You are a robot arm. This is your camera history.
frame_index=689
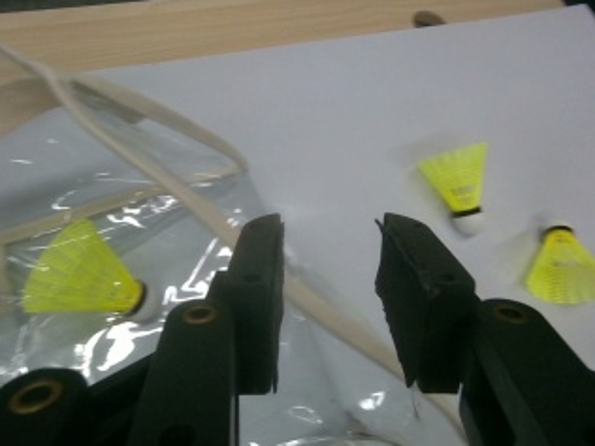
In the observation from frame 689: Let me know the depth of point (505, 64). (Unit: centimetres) 50.0 cm.
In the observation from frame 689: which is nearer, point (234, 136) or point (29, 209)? Point (29, 209).
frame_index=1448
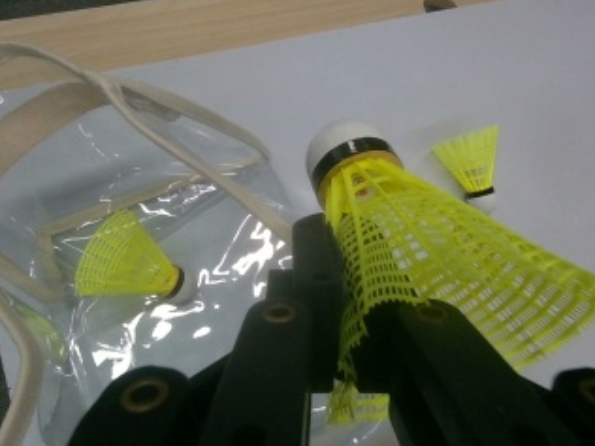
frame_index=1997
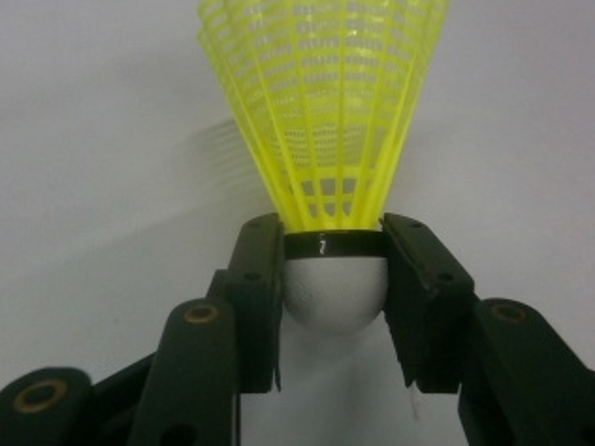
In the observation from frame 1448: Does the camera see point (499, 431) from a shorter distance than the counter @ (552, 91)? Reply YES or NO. YES.
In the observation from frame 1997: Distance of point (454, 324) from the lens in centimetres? 7.3 cm.
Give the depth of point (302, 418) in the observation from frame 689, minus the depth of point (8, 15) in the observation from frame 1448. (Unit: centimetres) -80.5 cm.
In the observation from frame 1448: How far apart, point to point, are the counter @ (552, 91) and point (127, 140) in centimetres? 48.6 cm.
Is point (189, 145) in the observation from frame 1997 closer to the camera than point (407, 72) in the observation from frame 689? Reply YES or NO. YES.
